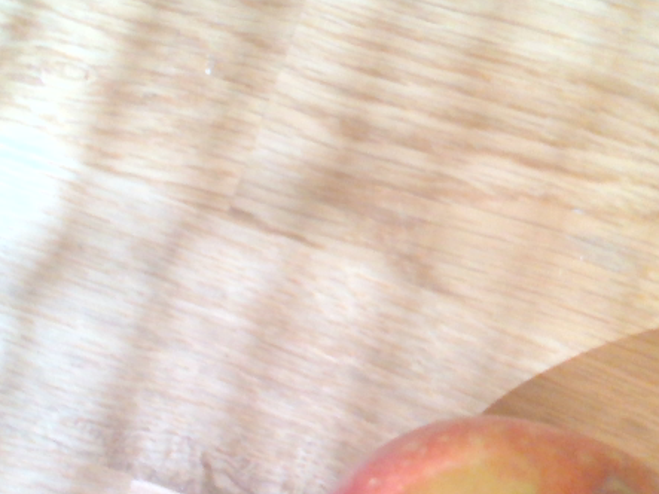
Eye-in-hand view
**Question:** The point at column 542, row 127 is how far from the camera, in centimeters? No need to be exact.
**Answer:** I'd estimate 17 centimeters.

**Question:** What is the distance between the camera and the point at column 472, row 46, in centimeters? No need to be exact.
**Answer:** 17 centimeters or so.

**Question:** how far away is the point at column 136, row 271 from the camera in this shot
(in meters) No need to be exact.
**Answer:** Its depth is about 0.16 meters.

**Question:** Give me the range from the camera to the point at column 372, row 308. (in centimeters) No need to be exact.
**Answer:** The point at column 372, row 308 sits about 16 centimeters away.

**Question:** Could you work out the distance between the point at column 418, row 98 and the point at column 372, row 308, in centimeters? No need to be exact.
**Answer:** They're about 4 centimeters apart.

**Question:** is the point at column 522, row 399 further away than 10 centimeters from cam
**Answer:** Yes.

